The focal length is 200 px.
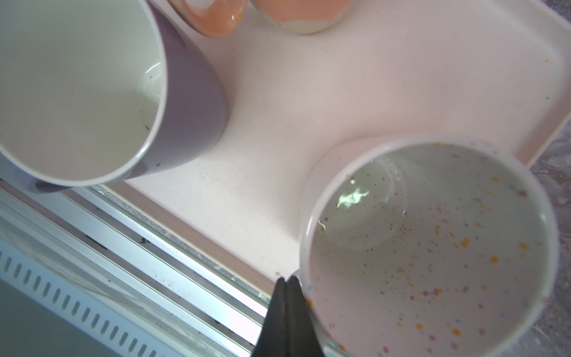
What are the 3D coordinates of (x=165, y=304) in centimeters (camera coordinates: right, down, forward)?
(-11.8, 11.8, 19.5)

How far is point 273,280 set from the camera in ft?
0.593

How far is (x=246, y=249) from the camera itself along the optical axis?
178 millimetres

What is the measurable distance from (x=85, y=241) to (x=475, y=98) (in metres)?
0.355

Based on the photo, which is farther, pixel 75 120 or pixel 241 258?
pixel 241 258

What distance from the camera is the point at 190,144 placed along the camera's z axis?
0.379 ft

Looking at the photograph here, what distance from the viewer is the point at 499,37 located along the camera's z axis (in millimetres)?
142

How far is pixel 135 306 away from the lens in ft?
0.641

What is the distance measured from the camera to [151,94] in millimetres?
162

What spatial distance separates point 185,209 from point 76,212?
110 millimetres

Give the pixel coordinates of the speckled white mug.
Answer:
(426, 247)

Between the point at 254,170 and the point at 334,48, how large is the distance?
108 mm

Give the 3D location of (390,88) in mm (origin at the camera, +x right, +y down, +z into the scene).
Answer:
(79, -60, 152)

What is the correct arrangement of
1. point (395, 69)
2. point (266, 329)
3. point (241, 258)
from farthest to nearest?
point (241, 258) → point (395, 69) → point (266, 329)

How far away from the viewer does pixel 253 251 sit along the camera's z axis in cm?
17.8

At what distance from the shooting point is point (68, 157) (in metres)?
0.099

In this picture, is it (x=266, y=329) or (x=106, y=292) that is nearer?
(x=266, y=329)

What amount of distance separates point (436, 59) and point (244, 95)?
146mm
